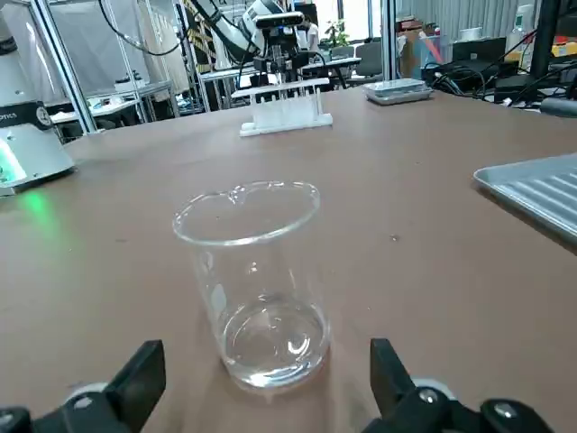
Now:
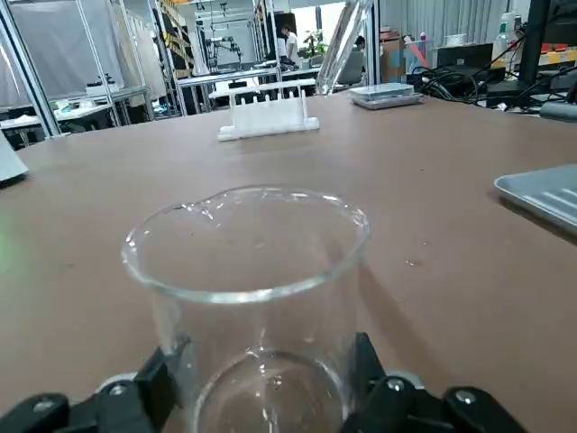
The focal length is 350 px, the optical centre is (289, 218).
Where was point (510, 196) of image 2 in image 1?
[486, 185]
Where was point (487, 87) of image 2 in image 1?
[495, 82]
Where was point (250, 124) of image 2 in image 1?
[269, 121]
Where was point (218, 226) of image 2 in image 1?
[241, 205]
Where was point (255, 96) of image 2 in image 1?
[273, 94]
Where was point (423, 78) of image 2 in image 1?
[436, 73]
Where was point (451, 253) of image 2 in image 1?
[426, 231]
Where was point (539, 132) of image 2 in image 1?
[533, 127]
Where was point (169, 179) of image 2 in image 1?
[197, 171]
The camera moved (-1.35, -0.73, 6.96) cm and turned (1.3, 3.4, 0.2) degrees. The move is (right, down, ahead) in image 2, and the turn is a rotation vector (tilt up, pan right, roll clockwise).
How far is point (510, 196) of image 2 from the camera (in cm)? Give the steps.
In image 1: (486, 185)
Lens distortion: small
Corrected for the turn = (486, 185) rotated by (-1.3, -3.4, -0.2) degrees = (459, 193)
Shift in x = 459 − 510 = -51 px
Pixels from centre = 459 − 289 = 170 px
Depth = (focal length × move right − pixels from centre × move ahead) ÷ shift = (350 × (-1.35) − 170 × 6.96) ÷ (-51) = (-472.5 − 1183.2) ÷ (-51) = -1655.7 ÷ (-51) = 32.5 cm
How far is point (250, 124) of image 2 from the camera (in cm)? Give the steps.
In image 1: (269, 121)
Lens distortion: small
Corrected for the turn = (269, 121) rotated by (-1.3, -3.4, -0.2) degrees = (248, 129)
Shift in y = 129 − 124 = 5 px, too small to triangulate
Estimated depth ≈ 75.4 cm
